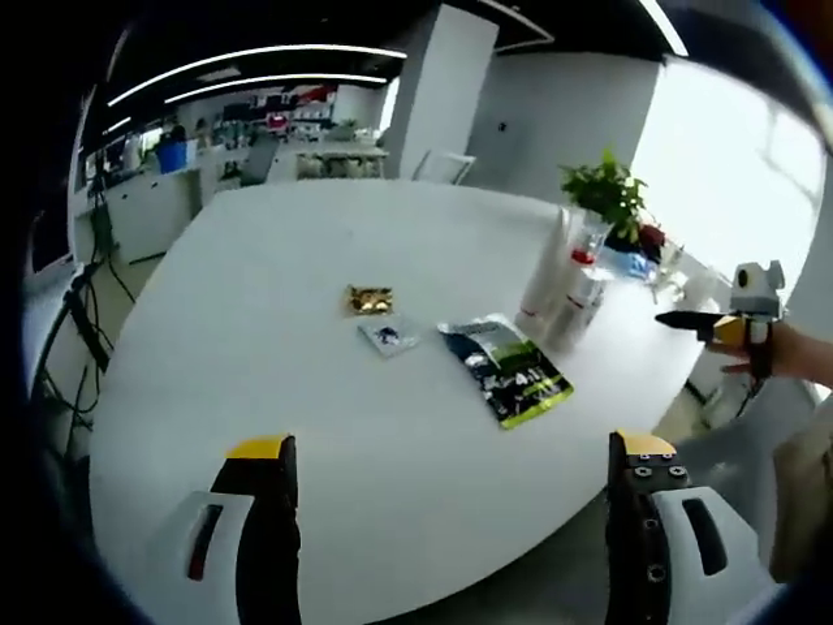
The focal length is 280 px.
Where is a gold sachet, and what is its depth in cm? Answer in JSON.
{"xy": [370, 300], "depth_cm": 36.6}
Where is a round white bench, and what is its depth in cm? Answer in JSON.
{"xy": [260, 300], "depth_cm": 31.7}
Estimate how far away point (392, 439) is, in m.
0.22
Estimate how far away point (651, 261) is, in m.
1.11
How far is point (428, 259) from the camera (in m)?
0.50
